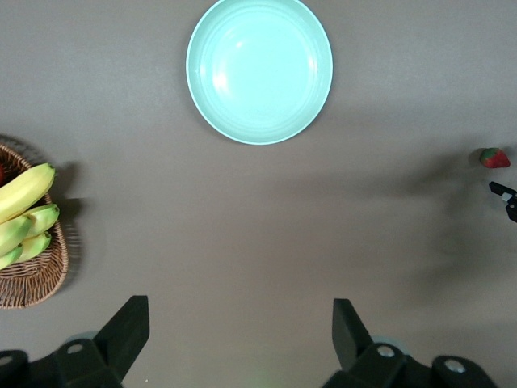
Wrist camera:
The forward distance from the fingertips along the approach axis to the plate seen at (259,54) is 29.4 cm.
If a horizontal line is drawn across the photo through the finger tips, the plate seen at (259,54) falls above it.
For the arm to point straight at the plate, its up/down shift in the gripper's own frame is 23.7 cm up.
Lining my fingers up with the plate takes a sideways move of 0.8 cm right.
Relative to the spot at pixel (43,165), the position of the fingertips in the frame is lower.
